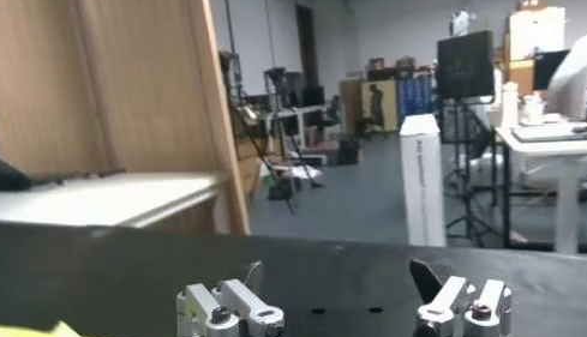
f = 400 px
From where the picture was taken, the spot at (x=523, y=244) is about 2094 millimetres away.
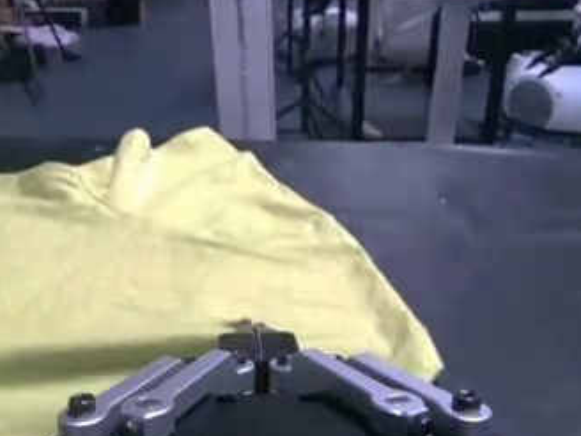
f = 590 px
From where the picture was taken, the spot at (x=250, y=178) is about 444 millimetres away.
